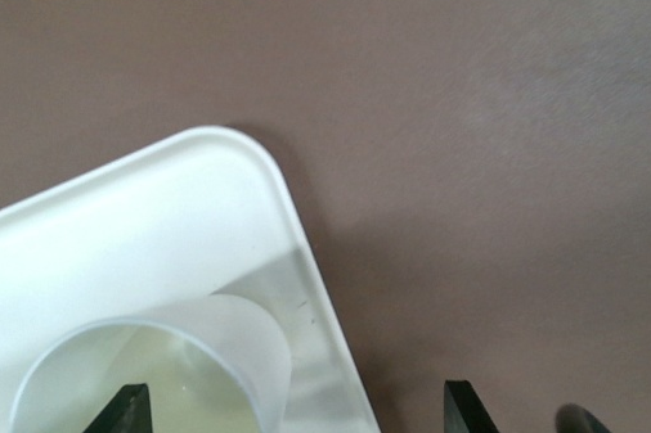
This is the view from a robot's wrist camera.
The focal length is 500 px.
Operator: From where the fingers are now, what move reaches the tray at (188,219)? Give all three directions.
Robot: That's 0.050 meters to the left, 0.049 meters up and 0.058 meters forward.
